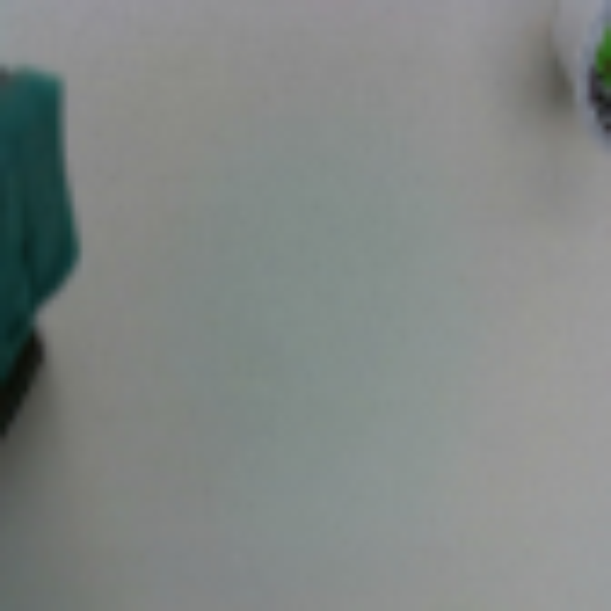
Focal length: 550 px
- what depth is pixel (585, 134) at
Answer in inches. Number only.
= 15.4
